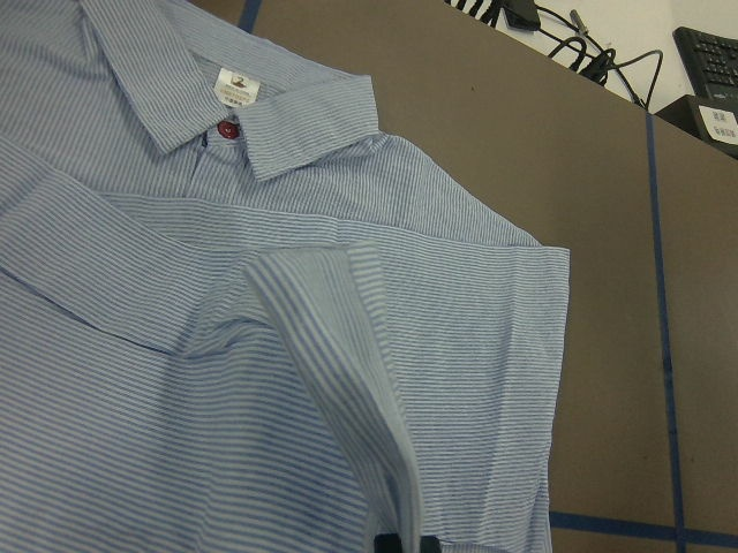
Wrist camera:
Input: What's the z-distance of the point at (x=98, y=411) from the camera, in cm? A rough figure will do. Tell me briefly.
Output: About 25 cm from the camera.
Input: Please tell me the depth of the point at (x=68, y=59) as seen from the camera. [cm] A rough figure will do. Answer in a sentence.
Output: I'd estimate 30 cm.
Input: Now determine: the point at (x=584, y=141) or the point at (x=639, y=410), which is farther from the camera? Tell me briefly.
Output: Looks like the point at (x=584, y=141).
